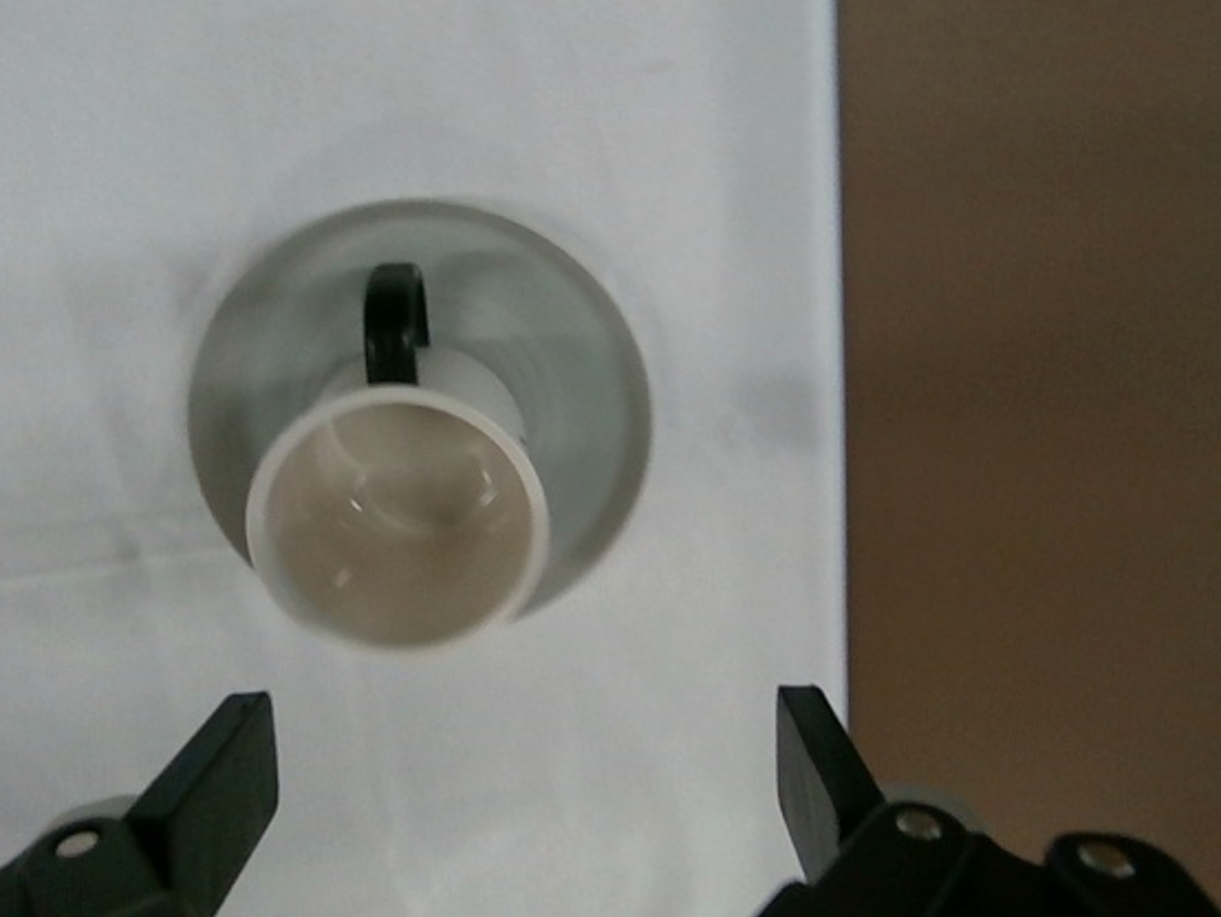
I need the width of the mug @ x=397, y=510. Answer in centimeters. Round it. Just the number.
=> 9
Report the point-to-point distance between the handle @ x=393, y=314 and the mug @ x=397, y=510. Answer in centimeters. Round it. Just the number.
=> 10
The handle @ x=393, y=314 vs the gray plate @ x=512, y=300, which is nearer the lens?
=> handle
